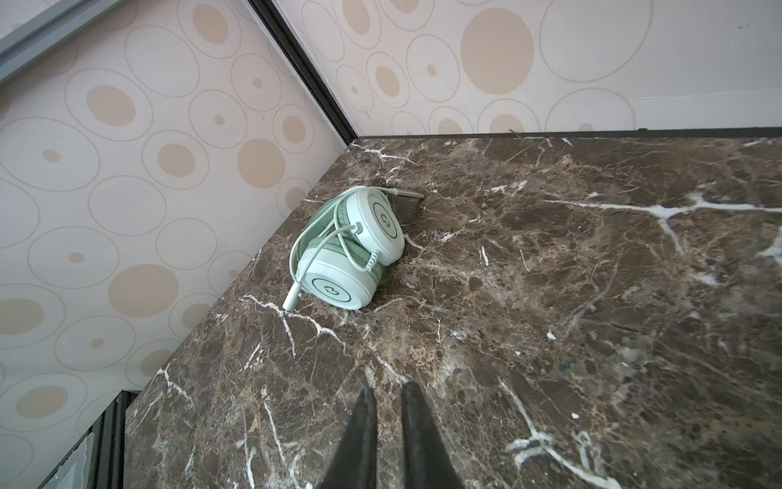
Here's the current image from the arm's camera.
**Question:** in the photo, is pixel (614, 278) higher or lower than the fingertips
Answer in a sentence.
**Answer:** Pixel (614, 278) is higher in the photo.

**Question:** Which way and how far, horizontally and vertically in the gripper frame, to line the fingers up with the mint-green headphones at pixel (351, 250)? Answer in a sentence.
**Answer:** It's 40 millimetres left and 60 millimetres down in the gripper's frame.

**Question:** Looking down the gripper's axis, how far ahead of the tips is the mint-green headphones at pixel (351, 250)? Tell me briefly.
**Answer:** 210 millimetres along the approach axis.

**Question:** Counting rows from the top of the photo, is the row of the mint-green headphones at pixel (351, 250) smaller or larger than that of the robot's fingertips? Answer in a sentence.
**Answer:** The row number is smaller for the mint-green headphones at pixel (351, 250).

